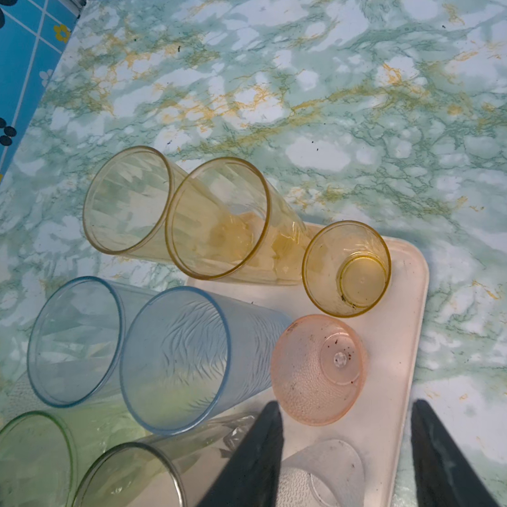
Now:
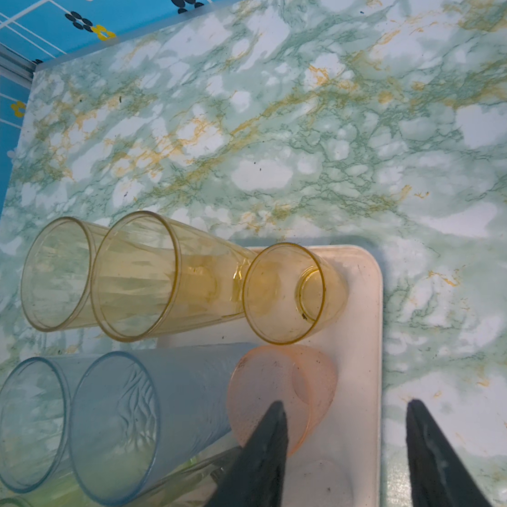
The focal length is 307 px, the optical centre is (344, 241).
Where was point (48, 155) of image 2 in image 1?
[90, 86]
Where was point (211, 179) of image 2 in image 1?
[264, 147]
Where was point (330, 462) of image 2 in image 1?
[346, 443]
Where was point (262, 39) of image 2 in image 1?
[339, 27]
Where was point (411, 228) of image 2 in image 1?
[461, 237]
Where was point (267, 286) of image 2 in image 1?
[318, 260]
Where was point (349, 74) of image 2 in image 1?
[422, 81]
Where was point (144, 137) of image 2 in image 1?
[199, 91]
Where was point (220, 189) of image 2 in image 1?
[272, 159]
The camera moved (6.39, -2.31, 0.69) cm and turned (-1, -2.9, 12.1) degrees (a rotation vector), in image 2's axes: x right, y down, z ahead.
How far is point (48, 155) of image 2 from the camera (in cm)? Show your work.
In image 1: (90, 86)
Lens distortion: small, but non-square pixels can throw off triangulation
Depth: about 52.7 cm
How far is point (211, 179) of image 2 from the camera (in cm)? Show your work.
In image 1: (264, 147)
Lens distortion: small, but non-square pixels can throw off triangulation
Depth: about 38.9 cm
